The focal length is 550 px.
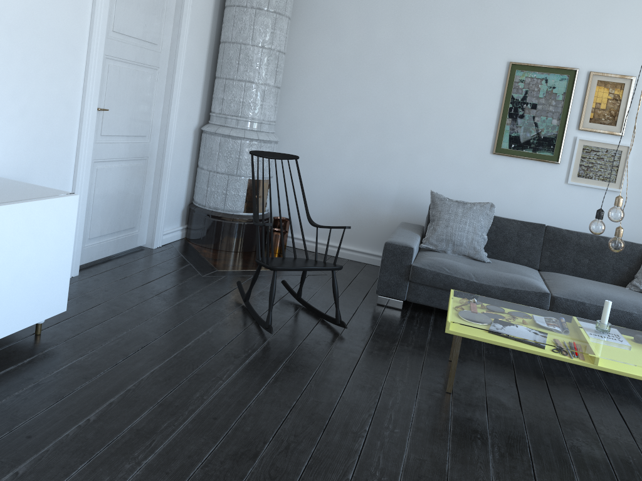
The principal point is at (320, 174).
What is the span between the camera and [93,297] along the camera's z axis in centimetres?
339

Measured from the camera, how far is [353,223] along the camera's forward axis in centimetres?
527

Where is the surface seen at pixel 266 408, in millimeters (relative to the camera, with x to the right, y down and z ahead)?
(-242, 1034, 2439)

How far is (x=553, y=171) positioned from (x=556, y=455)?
2.84 m

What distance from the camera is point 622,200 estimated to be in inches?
107

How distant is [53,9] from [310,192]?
9.38ft

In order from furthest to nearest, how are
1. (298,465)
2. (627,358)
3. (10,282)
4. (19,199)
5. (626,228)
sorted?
1. (627,358)
2. (19,199)
3. (626,228)
4. (10,282)
5. (298,465)

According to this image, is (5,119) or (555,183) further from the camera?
(555,183)

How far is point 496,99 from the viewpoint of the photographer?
4866 mm

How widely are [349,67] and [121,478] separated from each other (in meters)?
4.01

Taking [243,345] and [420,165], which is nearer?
[243,345]

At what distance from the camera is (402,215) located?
16.9ft

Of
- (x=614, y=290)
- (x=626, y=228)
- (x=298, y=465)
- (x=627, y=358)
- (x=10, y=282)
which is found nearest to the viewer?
(x=298, y=465)

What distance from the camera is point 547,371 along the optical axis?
333cm

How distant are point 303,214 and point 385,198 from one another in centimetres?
83

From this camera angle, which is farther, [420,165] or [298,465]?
[420,165]

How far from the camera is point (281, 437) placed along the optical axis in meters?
2.24

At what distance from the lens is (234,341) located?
121 inches

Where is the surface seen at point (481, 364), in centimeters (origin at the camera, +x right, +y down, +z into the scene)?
(95, 113, 327)

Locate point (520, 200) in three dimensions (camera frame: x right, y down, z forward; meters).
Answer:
(1.76, 0.22, 4.86)

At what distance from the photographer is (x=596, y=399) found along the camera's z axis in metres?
3.05

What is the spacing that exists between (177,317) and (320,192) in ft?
7.63

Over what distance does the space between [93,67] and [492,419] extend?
3054mm
